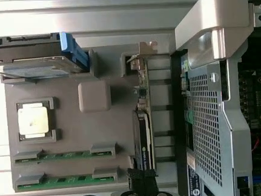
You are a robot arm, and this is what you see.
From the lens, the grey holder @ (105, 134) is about 36.0 cm away.
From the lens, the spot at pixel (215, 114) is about 23.6 cm away.
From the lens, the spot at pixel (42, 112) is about 34.5 cm away.
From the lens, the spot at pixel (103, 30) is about 36.7 cm away.
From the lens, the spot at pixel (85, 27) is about 36.6 cm away.
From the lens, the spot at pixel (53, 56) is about 21.3 cm away.
